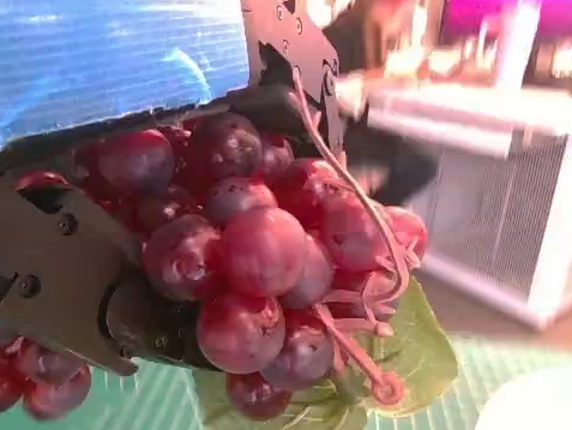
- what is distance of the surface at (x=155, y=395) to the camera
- About 275 millimeters.
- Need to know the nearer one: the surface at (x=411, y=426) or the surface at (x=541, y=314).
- the surface at (x=411, y=426)
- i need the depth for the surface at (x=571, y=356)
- I'd estimate 353 millimeters.
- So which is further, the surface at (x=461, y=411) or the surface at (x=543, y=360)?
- The farther one is the surface at (x=543, y=360).
